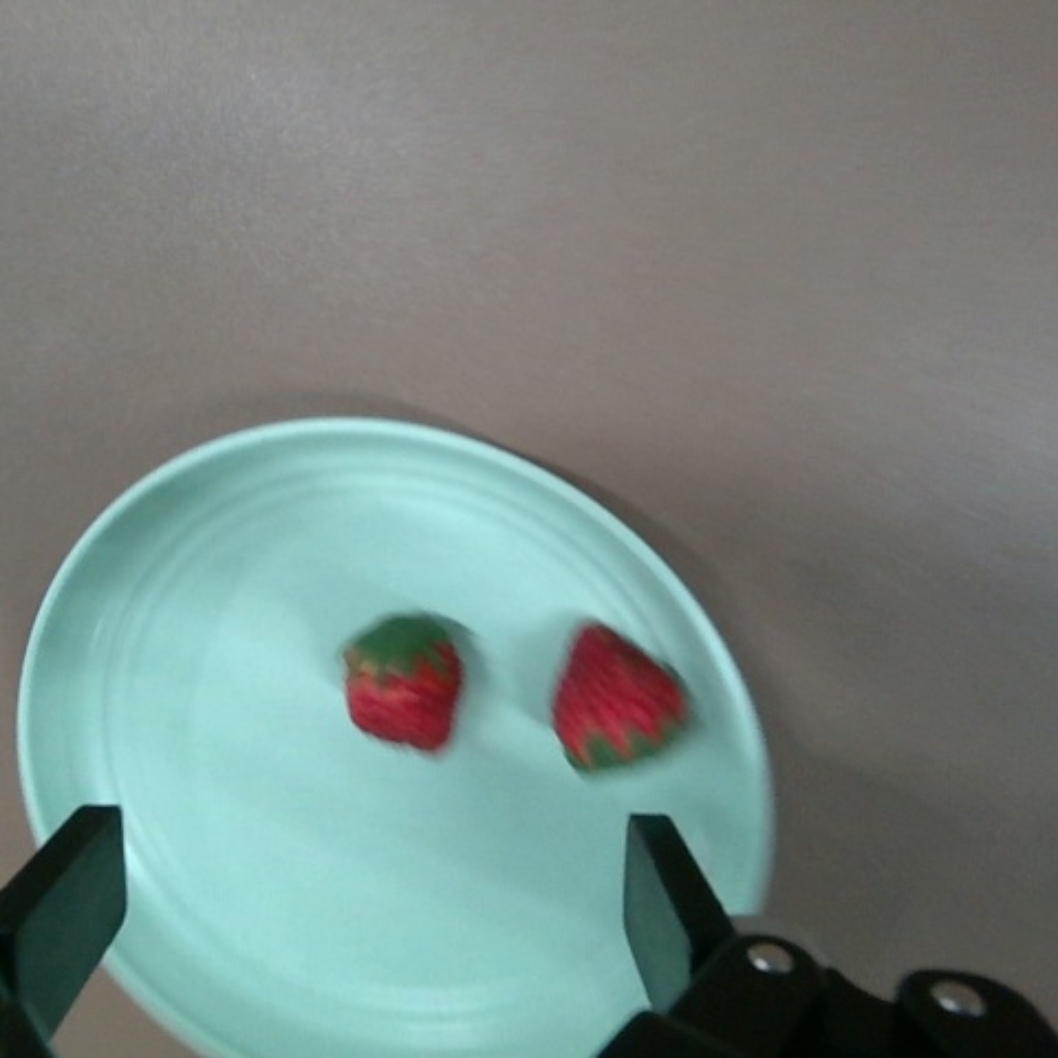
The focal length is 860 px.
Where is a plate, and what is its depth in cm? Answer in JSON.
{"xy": [347, 893], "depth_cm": 25.2}
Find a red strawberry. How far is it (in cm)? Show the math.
Position in the image: (622, 706)
Endpoints: (569, 760), (646, 655)
Size in the image = sqrt((646 - 569)^2 + (760 - 655)^2) = 130 px
Real size ≈ 3.1 cm
Depth = focal length * real size / size in the image = 860 * 3.1 / 130 = 20.5 cm
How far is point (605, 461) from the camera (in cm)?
21.4
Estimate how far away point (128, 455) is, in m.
0.240
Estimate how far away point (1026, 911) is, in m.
0.218
